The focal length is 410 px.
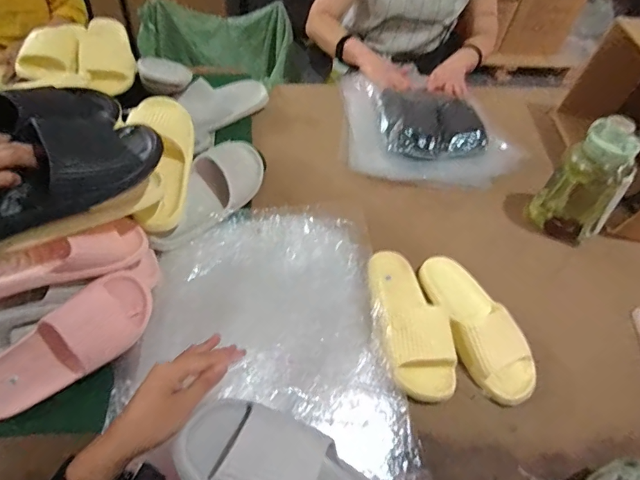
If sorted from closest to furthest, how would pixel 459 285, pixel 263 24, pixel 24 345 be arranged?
1. pixel 24 345
2. pixel 459 285
3. pixel 263 24

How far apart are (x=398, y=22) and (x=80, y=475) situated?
47.35 inches

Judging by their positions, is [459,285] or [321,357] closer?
[321,357]

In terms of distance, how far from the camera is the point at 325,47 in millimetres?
1195

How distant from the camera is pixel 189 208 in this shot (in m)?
0.660

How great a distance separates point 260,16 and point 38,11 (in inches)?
24.41

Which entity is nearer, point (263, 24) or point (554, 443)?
point (554, 443)

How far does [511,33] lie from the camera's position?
211.3 cm

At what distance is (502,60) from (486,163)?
1663 millimetres

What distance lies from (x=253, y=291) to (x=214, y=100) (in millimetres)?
469

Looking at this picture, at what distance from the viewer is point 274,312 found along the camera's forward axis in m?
0.610

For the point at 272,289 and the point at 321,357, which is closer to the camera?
the point at 321,357

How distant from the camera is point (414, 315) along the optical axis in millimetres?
609

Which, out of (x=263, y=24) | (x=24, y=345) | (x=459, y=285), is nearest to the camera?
(x=24, y=345)

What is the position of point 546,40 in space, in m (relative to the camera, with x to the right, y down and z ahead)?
(1.128, -0.999, 2.123)

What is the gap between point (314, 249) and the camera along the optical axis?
0.678 m

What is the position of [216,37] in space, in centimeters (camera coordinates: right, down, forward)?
(-34.3, -66.4, 133.6)

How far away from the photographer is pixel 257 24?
4.346ft

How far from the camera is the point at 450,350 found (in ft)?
1.937

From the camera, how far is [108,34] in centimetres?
79.4

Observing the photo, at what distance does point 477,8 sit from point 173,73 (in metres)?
0.797

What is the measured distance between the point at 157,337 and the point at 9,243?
212 millimetres

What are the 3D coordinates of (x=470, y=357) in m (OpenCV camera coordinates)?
(0.213, 0.168, 0.600)
